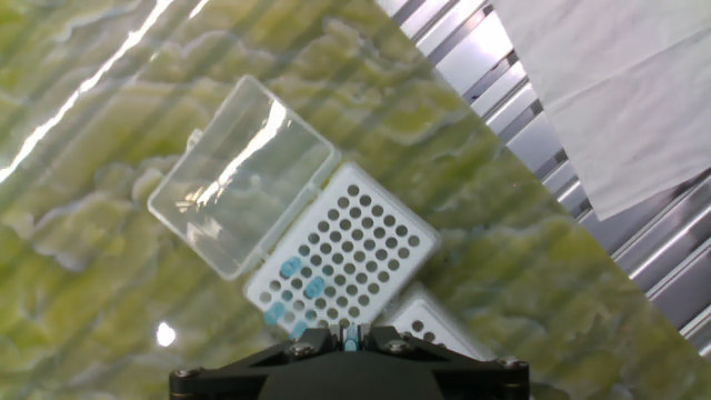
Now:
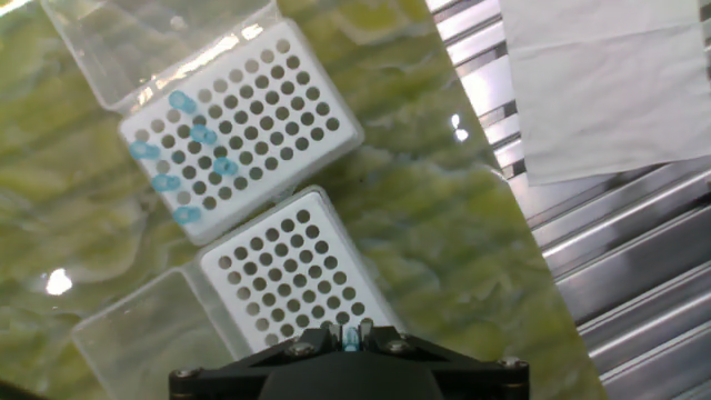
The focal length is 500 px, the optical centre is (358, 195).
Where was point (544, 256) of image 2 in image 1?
[632, 278]
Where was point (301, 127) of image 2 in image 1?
[388, 251]
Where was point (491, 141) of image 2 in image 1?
[553, 191]
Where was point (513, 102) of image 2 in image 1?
[562, 151]
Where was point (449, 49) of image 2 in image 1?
[488, 123]
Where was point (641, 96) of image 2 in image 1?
[682, 107]
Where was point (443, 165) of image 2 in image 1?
[516, 225]
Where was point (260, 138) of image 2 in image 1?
[358, 270]
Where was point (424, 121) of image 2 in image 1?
[486, 192]
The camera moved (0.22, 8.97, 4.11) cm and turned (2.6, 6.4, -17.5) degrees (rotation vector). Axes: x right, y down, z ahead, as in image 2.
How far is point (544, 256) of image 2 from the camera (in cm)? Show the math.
Same point in image 1: (632, 278)
Lens distortion: small
Corrected for the turn = (632, 278) rotated by (-2.6, -6.4, 17.5) degrees = (528, 364)
Parallax in y = 364 − 256 = 108 px
Pixels from centre = 364 − 195 = 169 px
Depth = (focal length × move down − pixels from centre × move ahead) / parallax = (500 × 8.97 − 169 × 4.11) / 108 = (4485 − 694.59) / 108 = 3790.41 / 108 = 35.1 cm
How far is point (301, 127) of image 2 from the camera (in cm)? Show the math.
Same point in image 1: (388, 251)
Lens distortion: small
Corrected for the turn = (388, 251) rotated by (-2.6, -6.4, 17.5) degrees = (311, 272)
Parallax in y = 272 − 127 = 145 px
Pixels from centre = 272 − 195 = 77 px
Depth = (focal length × move down − pixels from centre × move ahead) / parallax = (500 × 8.97 − 77 × 4.11) / 145 = (4485 − 316.47) / 145 = 4168.53 / 145 = 28.7 cm
